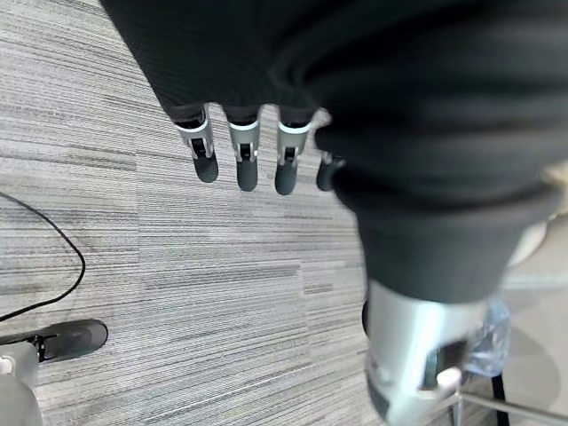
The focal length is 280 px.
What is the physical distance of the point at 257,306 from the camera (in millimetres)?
697

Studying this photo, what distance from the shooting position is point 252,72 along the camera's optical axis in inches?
2.85

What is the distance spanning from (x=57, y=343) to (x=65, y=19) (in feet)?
2.059

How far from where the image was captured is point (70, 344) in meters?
0.487

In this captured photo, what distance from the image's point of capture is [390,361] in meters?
0.085

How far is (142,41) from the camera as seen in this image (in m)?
0.067

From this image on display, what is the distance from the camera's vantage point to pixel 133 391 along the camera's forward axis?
0.544m

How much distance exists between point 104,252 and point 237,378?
40.0 centimetres

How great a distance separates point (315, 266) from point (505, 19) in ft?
2.558

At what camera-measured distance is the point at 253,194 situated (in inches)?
28.51

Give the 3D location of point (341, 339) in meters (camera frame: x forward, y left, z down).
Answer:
(0.830, -0.153, 0.328)

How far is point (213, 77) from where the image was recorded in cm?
7.6

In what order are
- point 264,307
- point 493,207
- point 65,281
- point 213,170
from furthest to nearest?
point 264,307
point 65,281
point 213,170
point 493,207

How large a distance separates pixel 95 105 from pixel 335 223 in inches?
25.96

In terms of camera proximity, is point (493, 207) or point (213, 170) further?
point (213, 170)

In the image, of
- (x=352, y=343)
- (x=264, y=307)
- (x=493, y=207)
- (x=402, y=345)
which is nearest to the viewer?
(x=493, y=207)

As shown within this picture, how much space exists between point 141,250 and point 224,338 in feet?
0.885

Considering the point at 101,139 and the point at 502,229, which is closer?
the point at 502,229

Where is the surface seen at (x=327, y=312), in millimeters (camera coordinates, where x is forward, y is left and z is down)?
(811, -108, 243)

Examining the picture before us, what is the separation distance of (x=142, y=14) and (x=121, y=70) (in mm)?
697

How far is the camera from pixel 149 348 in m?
0.565

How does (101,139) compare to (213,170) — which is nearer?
(213,170)

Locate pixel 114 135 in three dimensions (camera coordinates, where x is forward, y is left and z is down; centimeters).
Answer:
(57.6, 36.1, -19.5)
